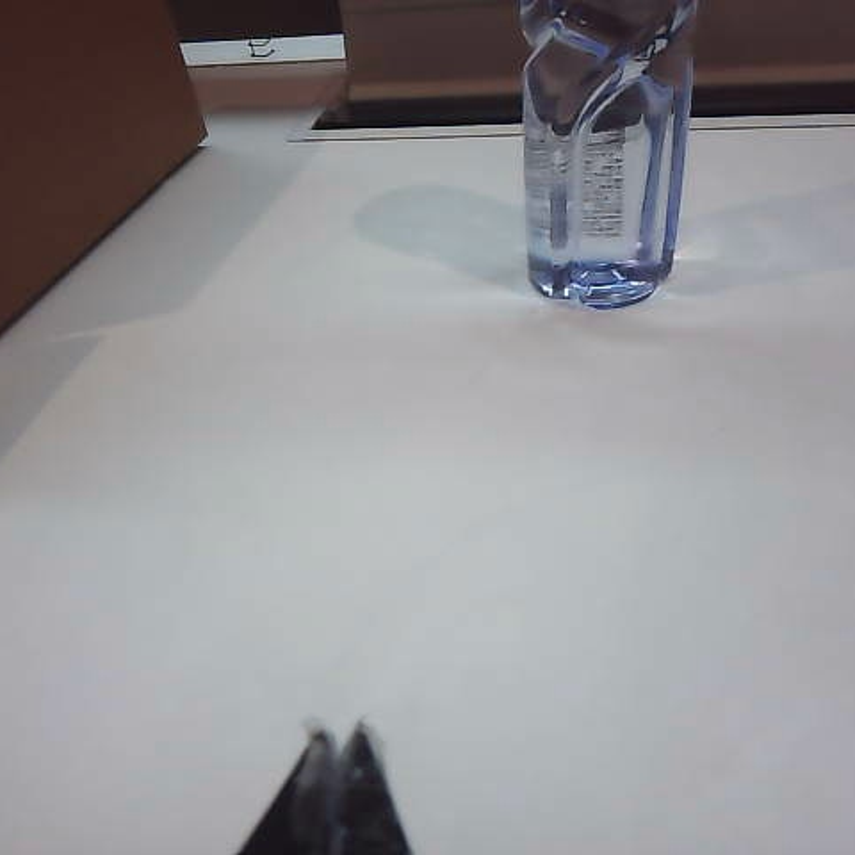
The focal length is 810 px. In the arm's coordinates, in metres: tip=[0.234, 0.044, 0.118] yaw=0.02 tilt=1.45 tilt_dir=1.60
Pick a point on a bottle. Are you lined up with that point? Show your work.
Bottle: pixel (608, 79)
Where the gripper would land if it went straight down: below the picture
Error right in the picture ≈ 0.069 m
Error up in the picture ≈ 0.246 m
Picture right, in the arm's axes = (cos(yaw), sin(yaw)) = (cos(0.02), sin(0.02)) = (1.000, 0.020)
Picture up, in the arm's axes = (-sin(yaw), cos(yaw)) = (-0.020, 1.000)
Move = error right · picture right + error up · picture up = 0.069 · (1.000, 0.020) + 0.246 · (-0.020, 1.000) = (0.064, 0.247) m
Target = tip + move = (0.234, 0.044) + (0.064, 0.247) = (0.298, 0.291) m
Length of the move = √(0.064² + 0.247²) = 0.255 m
Lined up (within 0.02 m)? 0.255 ≥ 0.02, so no
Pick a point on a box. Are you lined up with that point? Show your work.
Box: pixel (32, 116)
Where the gripper would land if it went straight down: below the picture
Error right in the picture ≈ -0.183 m
Error up in the picture ≈ 0.334 m
Picture right, in the arm's axes = (cos(yaw), sin(yaw)) = (cos(0.02), sin(0.02)) = (1.000, 0.020)
Picture up, in the arm's axes = (-sin(yaw), cos(yaw)) = (-0.020, 1.000)
Move = error right · picture right + error up · picture up = -0.183 · (1.000, 0.020) + 0.334 · (-0.020, 1.000) = (-0.190, 0.330) m
Target = tip + move = (0.234, 0.044) + (-0.190, 0.330) = (0.044, 0.374) m
Length of the move = √((-0.190)² + 0.330²) = 0.381 m
Lined up (within 0.02 m)? 0.381 ≥ 0.02, so no
